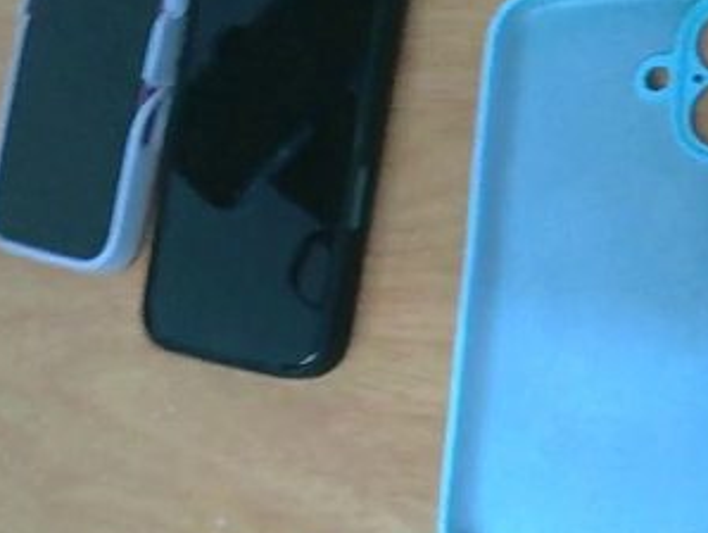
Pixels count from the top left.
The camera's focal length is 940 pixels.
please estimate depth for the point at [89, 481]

Roughly 32.0 cm.

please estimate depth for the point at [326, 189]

Roughly 26.4 cm.

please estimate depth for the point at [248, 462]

Roughly 28.2 cm.

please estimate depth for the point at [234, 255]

Roughly 28.0 cm.

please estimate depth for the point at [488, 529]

Roughly 23.2 cm.

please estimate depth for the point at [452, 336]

Roughly 24.7 cm.

